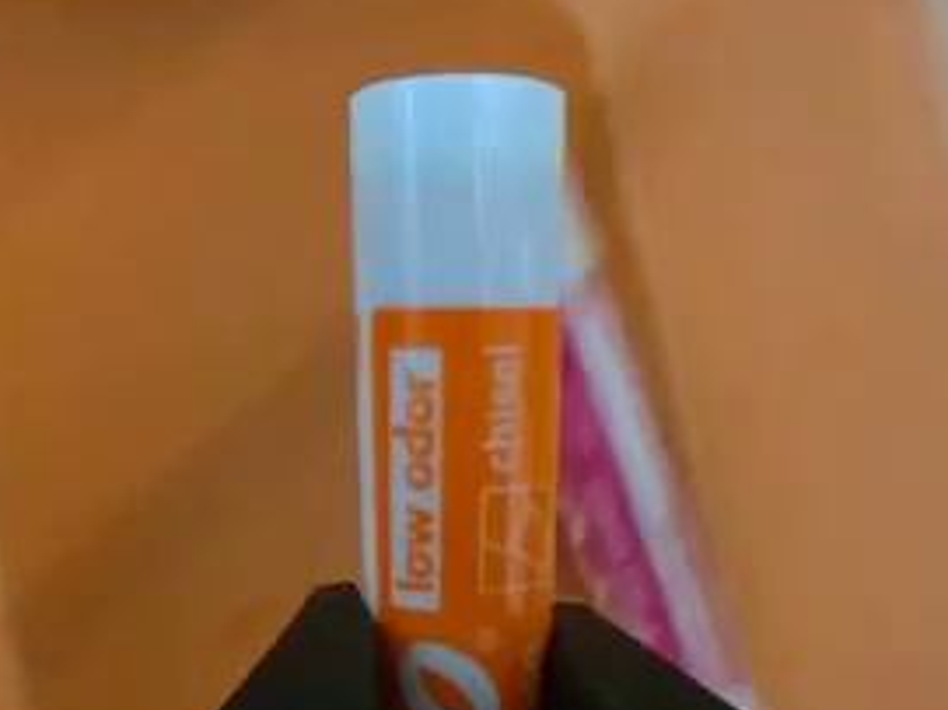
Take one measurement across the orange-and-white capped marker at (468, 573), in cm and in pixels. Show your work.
Actual span: about 1.6 cm
Endpoints: (365, 573), (554, 573)
Apparent span = 554 - 365 = 189 px
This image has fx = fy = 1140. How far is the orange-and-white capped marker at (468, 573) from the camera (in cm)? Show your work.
Distance = focal length * actual span / apparent span = 1140 * 1.6 / 189 = 9.7 cm
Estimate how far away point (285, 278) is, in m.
0.175
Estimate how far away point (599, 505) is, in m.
0.164
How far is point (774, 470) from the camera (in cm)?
18.4
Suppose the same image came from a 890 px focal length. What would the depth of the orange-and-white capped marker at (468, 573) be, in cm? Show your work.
Distance = focal length * actual span / apparent span = 890 * 1.6 / 189 = 7.5 cm
